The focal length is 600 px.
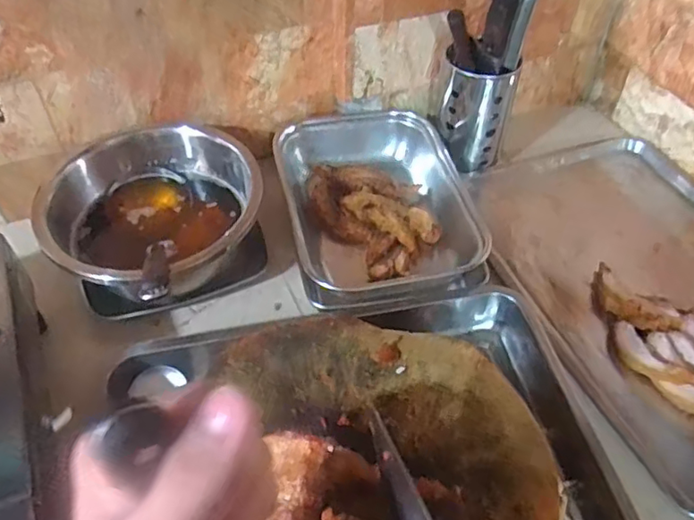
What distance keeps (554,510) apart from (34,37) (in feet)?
2.139

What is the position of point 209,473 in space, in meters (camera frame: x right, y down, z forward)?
(-0.047, 0.073, 0.206)

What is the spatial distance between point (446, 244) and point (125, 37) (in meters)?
0.431

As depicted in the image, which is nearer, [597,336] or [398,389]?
[398,389]

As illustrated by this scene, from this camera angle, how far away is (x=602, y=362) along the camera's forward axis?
64.3 centimetres

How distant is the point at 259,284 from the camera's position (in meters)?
0.689

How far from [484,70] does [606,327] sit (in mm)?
332

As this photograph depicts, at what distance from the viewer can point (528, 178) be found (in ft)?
2.747

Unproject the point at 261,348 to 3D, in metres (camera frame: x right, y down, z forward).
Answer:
(-0.078, 0.081, 0.547)

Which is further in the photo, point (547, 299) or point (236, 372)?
point (547, 299)

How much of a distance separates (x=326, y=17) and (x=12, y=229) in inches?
18.48

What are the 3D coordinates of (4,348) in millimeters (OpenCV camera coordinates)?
(-295, 77, 525)

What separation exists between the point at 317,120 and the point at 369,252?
0.204m

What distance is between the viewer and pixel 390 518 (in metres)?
0.413

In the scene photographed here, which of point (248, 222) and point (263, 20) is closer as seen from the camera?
point (248, 222)

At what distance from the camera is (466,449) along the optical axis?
49.4cm

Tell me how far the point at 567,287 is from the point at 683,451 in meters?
0.215

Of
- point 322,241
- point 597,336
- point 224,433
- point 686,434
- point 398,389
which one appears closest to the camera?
point 224,433

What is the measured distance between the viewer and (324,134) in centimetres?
80.1

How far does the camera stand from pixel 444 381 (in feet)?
1.742

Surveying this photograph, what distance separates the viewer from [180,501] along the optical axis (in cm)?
20.4

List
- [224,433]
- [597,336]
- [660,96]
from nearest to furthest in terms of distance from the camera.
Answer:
[224,433] < [597,336] < [660,96]

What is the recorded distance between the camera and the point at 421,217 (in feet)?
2.372
